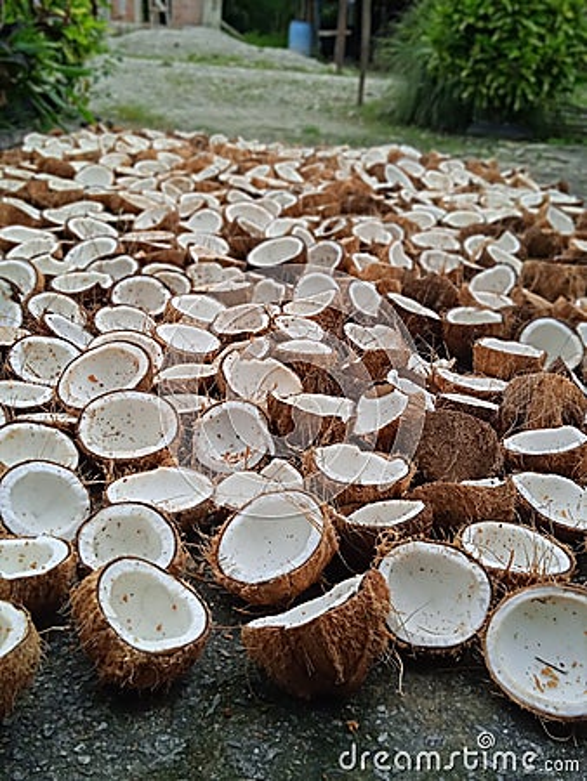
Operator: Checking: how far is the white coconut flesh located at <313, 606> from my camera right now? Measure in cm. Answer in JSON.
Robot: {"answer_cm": 116.5}
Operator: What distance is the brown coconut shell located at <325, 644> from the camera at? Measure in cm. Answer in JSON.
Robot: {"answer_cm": 110.8}
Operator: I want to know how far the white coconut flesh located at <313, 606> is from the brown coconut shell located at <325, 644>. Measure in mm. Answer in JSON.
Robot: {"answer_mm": 61}
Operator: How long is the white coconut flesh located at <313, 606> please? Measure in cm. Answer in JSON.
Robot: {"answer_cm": 10.2}
